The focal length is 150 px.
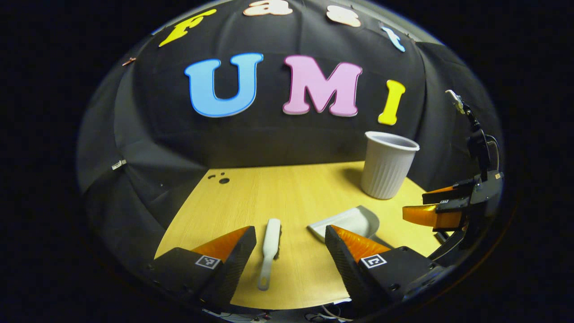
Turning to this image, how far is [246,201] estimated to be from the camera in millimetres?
533

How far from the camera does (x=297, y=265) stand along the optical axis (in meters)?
0.274

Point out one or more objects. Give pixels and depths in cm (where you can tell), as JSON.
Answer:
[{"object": "ribbed garbage bin", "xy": [387, 170], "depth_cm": 43.1}, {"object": "desktop", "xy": [278, 192], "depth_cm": 58.7}, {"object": "dustpan", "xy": [347, 221], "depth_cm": 40.9}, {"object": "small broom", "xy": [271, 249]}]

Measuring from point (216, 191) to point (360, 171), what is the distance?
75.7 centimetres

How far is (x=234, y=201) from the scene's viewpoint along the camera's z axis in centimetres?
52.9

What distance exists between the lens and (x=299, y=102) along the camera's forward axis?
1.842ft

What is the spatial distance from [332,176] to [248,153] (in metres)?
0.444

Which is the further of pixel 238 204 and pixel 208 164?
pixel 208 164

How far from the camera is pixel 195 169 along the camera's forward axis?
69.9cm

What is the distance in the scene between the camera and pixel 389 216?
40.0 cm

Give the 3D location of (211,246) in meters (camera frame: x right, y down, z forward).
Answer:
(-0.073, 0.091, 0.104)

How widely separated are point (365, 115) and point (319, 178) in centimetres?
44.6

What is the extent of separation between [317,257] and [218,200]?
443mm

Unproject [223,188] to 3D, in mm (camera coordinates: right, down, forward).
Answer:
(-294, 126, 616)

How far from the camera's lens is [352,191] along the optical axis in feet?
1.867

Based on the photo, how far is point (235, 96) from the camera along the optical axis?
494 mm
